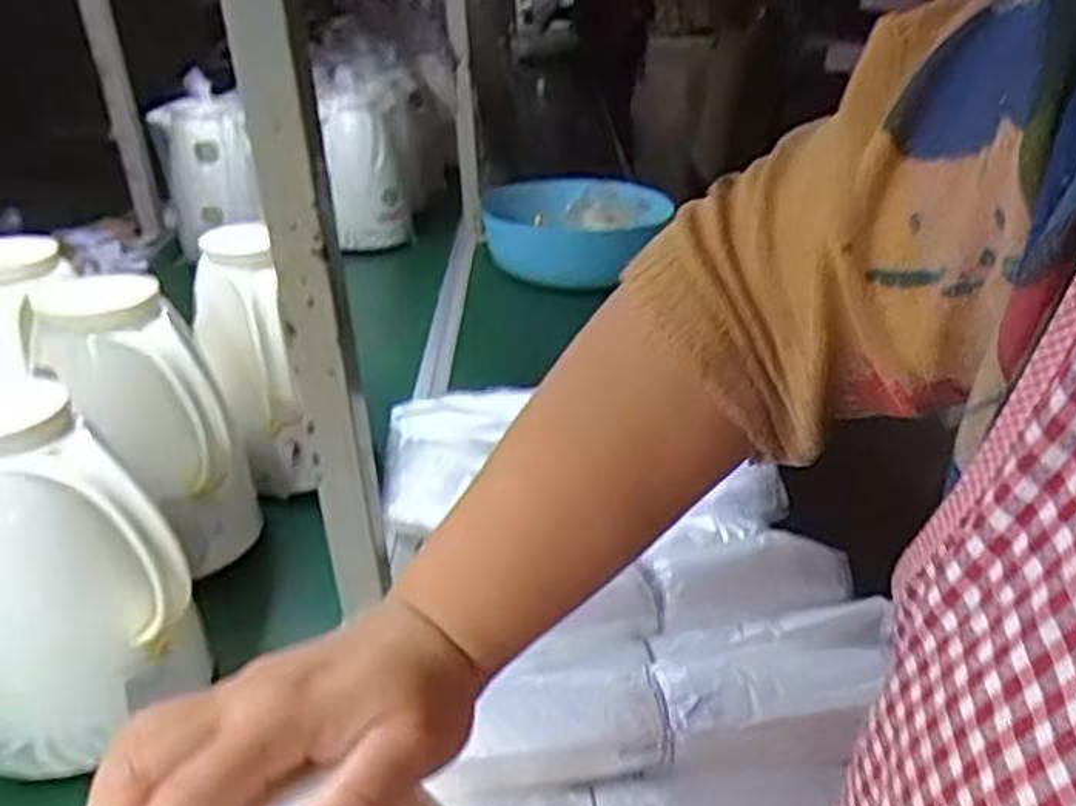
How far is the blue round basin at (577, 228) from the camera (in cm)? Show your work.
Endpoints: (481, 213), (674, 213)
Actual span ≈ 34.2 cm
Span in pixels = 674 − 481 = 193 px
Focal length ≈ 900 px
Distance = focal length × actual span / span in pixels = 900 × 34.2 / 193 = 159.5 cm
